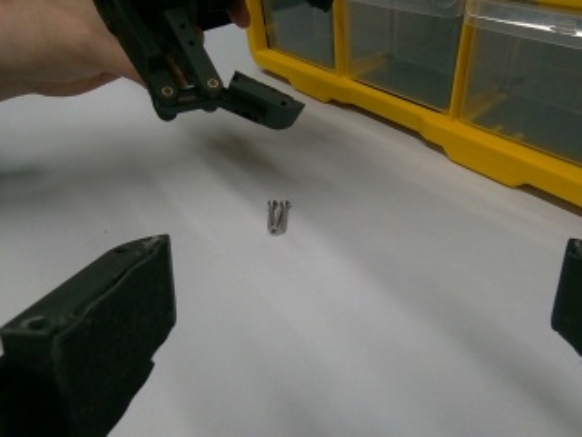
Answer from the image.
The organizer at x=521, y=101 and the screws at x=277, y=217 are 16.6 centimetres apart.
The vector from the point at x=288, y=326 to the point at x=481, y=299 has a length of 9.5 centimetres.
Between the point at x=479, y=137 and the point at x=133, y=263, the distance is 24.3 centimetres.
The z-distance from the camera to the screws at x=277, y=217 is 25.2 centimetres.
